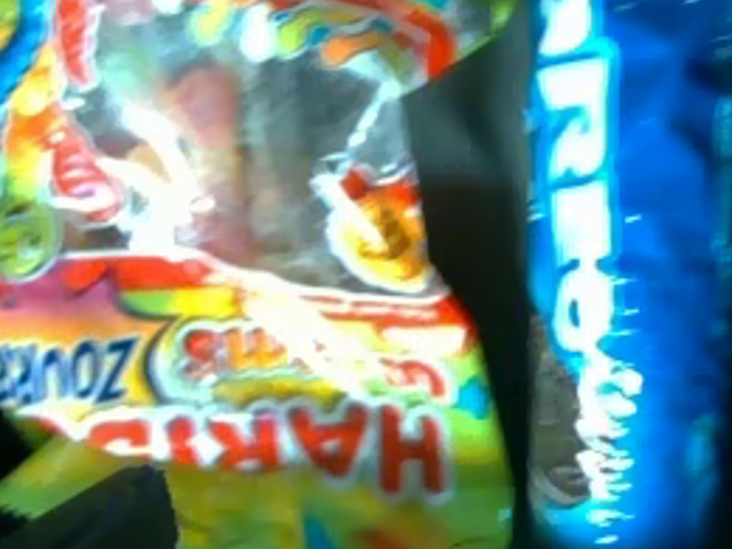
Query: Point (49,161) is how far from the camera? Tell me briefly.
Result: Looks like 22.0 cm.
Query: Can you tell if point (665,74) is closer to the camera than point (547,468)?
Result: Yes
Query: So which is further, point (581,491) or point (161,544)? Tell me briefly.
Result: point (581,491)
Query: What's farther from the viewpoint: point (285,142) or point (40,488)? Tell me briefly.
Result: That would be point (40,488).
